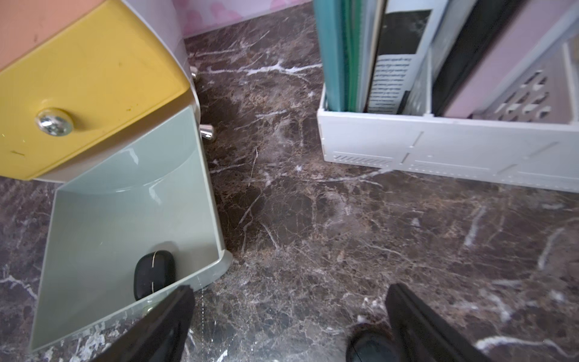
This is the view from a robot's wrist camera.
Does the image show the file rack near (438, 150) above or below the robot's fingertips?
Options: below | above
above
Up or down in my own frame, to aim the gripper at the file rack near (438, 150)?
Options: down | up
up
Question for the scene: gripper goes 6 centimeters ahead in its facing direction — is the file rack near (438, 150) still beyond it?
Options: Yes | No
Yes
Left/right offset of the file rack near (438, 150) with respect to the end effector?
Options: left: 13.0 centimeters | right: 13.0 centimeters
right: 13.0 centimeters
